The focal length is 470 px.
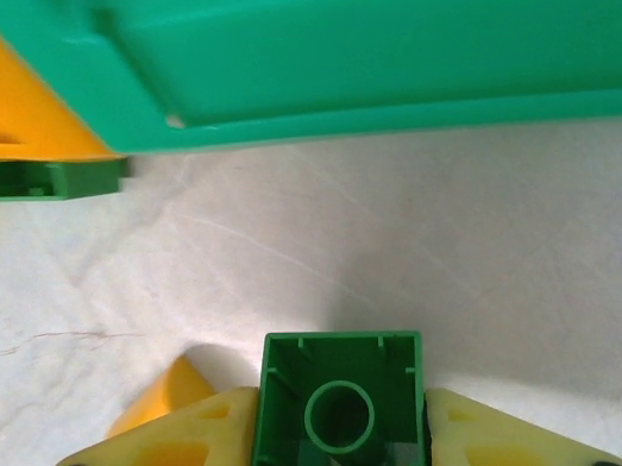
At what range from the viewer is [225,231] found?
11.9 cm

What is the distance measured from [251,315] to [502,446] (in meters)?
0.070

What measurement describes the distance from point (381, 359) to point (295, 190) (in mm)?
43

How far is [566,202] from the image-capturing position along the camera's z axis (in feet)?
0.304

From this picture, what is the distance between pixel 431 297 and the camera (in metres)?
0.105

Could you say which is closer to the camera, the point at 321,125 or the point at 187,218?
the point at 321,125

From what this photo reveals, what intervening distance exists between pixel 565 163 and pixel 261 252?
71 millimetres

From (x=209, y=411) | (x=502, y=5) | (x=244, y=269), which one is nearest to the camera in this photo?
(x=502, y=5)

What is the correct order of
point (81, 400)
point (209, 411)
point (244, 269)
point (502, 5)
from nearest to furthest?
1. point (502, 5)
2. point (209, 411)
3. point (244, 269)
4. point (81, 400)

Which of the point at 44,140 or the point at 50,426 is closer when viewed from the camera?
the point at 44,140

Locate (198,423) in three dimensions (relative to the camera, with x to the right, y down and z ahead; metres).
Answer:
(-0.018, 0.031, 0.077)

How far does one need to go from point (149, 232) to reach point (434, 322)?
0.077m

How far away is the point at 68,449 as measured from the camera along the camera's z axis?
0.151 metres

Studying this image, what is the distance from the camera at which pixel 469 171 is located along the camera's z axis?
0.321ft

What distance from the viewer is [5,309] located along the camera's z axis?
14.8cm

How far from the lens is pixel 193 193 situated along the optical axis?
12.0 cm

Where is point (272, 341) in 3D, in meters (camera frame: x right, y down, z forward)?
(-0.008, 0.022, 0.096)

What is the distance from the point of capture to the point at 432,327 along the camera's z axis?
0.349 feet

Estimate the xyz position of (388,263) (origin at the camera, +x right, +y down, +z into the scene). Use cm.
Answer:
(1.8, 0.7, 10.7)

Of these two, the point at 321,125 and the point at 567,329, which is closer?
the point at 321,125

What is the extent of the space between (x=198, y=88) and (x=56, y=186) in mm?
54

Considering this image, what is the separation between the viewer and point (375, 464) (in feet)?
0.307
